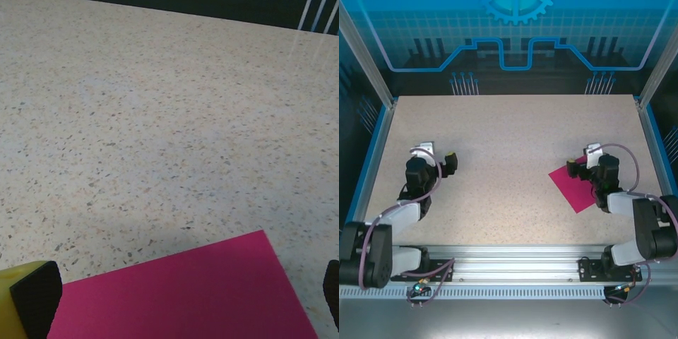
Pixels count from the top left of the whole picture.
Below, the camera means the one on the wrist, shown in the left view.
In terms of distance to the camera, which is greater: point (178, 205) or the sheet at pixel (193, 293)? -> point (178, 205)
farther from camera: point (134, 297) or point (245, 38)? -> point (245, 38)
distance from camera to point (14, 224)? [inches] -> ~7.8 inches
I need to know if point (286, 178) is closer than 3.9 inches to the camera. (yes/no) -> no
Depth to point (22, 75), please. [inches] -> ~12.2 inches
What is the true 3D distance from point (286, 178) to the sheet at pixel (193, 293)? [inches] -> ~4.7 inches
How far into the scene is point (302, 119), counting from the camera? [inches] -> ~10.5 inches
how far is it point (14, 224) to point (22, 75)
[inches] -> ~7.4 inches
